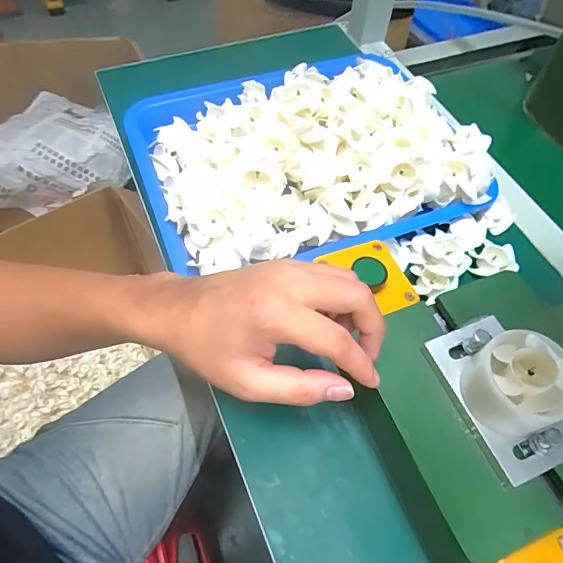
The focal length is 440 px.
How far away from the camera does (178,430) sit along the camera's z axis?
521mm

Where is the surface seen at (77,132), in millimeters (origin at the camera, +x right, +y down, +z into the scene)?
(-428, -312, 916)

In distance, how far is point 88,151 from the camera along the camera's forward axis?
91.6cm

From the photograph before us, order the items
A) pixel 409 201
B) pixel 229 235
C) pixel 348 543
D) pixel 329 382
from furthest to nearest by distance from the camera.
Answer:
pixel 409 201 > pixel 229 235 > pixel 348 543 > pixel 329 382

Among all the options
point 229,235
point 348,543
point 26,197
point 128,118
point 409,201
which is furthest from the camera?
point 26,197

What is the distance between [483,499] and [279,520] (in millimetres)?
137

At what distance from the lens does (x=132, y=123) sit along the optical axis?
46.0 cm

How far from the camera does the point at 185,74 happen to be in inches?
24.23

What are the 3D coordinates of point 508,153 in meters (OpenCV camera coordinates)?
(0.365, -0.206, 0.701)

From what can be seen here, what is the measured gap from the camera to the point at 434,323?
33.8 centimetres

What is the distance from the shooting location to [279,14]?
115.3 cm

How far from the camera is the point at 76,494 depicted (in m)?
0.44

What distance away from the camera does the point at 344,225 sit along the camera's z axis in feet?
1.30

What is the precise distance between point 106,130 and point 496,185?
0.80 meters

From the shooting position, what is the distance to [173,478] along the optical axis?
1.681 feet

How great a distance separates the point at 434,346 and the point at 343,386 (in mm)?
92

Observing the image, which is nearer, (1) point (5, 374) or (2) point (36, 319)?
(2) point (36, 319)

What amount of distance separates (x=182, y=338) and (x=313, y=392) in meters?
0.08

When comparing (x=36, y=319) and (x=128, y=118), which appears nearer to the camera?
(x=36, y=319)

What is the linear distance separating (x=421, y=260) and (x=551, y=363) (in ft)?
0.58

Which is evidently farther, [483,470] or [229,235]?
[229,235]

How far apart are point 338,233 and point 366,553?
250 mm

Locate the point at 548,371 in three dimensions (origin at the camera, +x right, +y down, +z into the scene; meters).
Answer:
(0.153, 0.051, 0.250)
